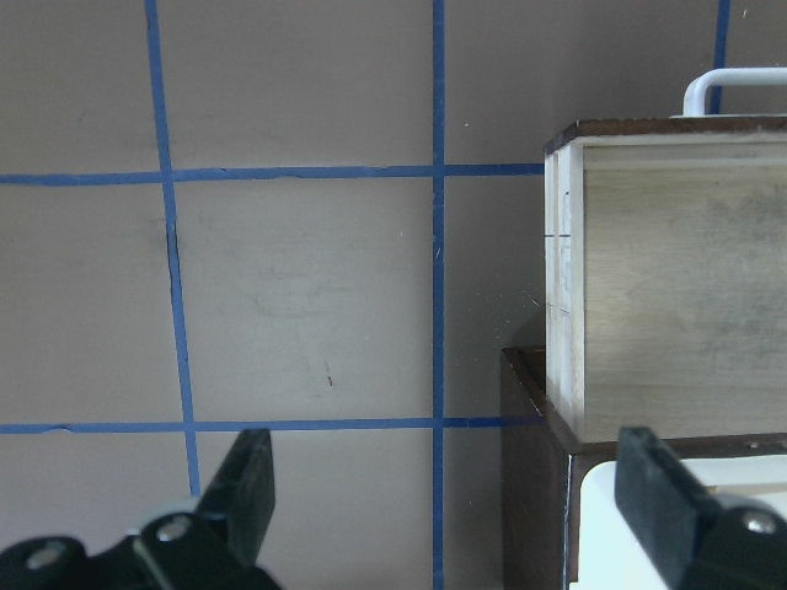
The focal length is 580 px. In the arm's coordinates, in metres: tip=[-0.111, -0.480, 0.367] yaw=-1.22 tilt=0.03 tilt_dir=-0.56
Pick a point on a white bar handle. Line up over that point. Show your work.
White bar handle: pixel (728, 76)
Spot straight below the gripper: (416, 260)
Gap right in the picture: about 0.192 m
Gap up in the picture: about 0.131 m
Picture right, in the arm's axes = (cos(yaw), sin(yaw)) = (cos(-1.22), sin(-1.22)) = (0.344, -0.939)
Picture up, in the arm's axes = (-sin(yaw), cos(yaw)) = (0.939, 0.344)
Move = gap right * picture right + gap up * picture up = 0.192 * (0.344, -0.939) + 0.131 * (0.939, 0.344) = (0.189, -0.135) m
Goal = tip + move = (-0.111, -0.480) + (0.189, -0.135) = (0.078, -0.615) m
Length of the move = sqrt(0.189^2 + (-0.135)^2) = 0.232 m
Lined up before the move (within 0.02 m)? 0.232 >= 0.02, so no
